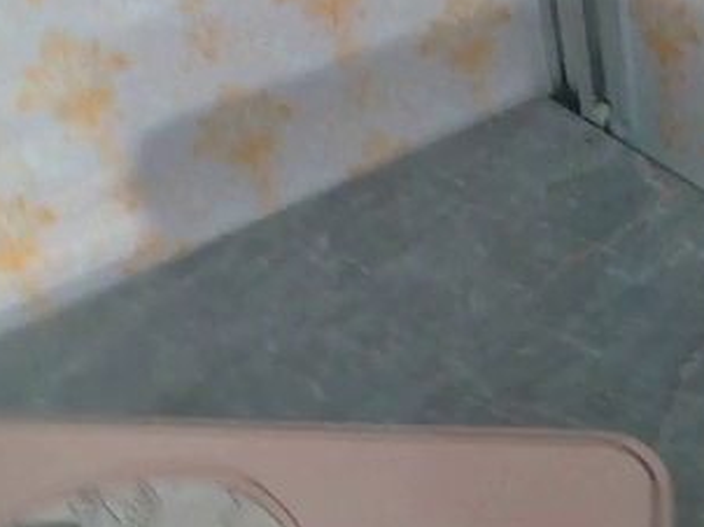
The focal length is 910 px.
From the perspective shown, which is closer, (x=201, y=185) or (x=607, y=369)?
(x=607, y=369)

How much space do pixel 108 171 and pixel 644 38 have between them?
308 millimetres

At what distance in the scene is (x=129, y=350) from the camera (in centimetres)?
43.4

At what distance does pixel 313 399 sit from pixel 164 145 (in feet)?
0.616

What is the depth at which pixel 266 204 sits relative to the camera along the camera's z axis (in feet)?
1.743

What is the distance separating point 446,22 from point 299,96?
96 millimetres

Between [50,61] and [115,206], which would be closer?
[50,61]

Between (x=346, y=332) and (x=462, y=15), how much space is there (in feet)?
0.723

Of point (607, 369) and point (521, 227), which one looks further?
point (521, 227)

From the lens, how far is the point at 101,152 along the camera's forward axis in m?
0.481

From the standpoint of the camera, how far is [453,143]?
50.8 cm

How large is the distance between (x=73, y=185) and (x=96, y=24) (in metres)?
0.088

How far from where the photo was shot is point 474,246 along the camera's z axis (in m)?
0.432

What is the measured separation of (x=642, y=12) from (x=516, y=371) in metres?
0.251

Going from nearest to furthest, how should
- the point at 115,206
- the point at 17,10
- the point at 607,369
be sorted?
the point at 607,369
the point at 17,10
the point at 115,206

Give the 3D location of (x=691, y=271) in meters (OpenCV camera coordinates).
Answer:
(0.141, 0.003, 0.381)

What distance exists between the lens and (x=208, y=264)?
0.474 meters

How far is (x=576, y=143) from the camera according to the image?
47.6 cm

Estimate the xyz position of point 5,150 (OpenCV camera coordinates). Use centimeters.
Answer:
(-17.8, -5.8, 46.2)

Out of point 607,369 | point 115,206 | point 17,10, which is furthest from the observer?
point 115,206

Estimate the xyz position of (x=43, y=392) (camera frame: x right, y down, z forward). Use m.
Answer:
(-0.145, 0.060, 0.425)

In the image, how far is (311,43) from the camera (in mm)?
497

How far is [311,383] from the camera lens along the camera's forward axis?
38.5 centimetres
